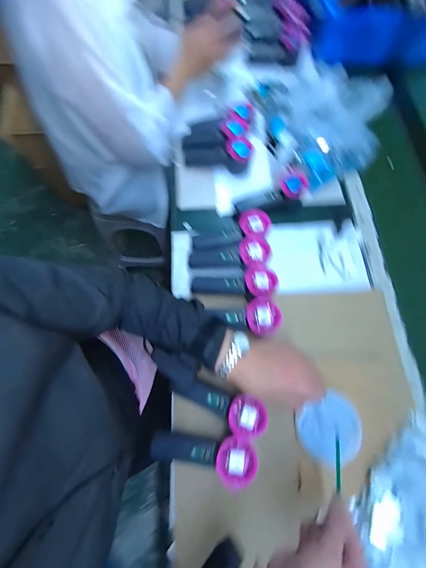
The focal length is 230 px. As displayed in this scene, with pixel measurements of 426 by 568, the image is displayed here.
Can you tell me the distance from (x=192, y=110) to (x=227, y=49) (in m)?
0.151

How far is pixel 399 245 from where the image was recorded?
696 mm

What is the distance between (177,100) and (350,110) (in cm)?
41.0

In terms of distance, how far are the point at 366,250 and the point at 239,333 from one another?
1.161 feet

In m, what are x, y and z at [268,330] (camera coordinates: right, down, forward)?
(0.093, 0.077, 0.378)

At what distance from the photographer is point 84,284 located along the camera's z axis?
9.95 inches

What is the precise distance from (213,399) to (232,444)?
6.3 cm

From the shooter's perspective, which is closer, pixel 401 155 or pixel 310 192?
pixel 310 192

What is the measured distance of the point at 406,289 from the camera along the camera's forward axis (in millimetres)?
674

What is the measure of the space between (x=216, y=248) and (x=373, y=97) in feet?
1.619

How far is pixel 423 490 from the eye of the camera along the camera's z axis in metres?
0.339

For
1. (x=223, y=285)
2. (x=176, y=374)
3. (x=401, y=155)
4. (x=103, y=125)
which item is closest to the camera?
(x=176, y=374)

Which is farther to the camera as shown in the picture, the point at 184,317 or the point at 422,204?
the point at 422,204

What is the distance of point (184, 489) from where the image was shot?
2.188 feet

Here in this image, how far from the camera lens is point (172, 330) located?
0.322m

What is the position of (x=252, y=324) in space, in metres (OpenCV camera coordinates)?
(0.068, 0.070, 0.386)

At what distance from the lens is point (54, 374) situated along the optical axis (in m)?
0.184

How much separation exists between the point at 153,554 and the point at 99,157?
55.12 inches

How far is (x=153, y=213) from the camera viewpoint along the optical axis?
2.426 feet

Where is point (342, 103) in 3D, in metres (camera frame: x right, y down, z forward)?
(0.304, -0.424, 0.535)

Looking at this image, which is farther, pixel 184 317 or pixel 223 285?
pixel 223 285

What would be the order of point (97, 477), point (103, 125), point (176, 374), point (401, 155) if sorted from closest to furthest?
point (97, 477), point (176, 374), point (103, 125), point (401, 155)

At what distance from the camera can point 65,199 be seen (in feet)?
4.340
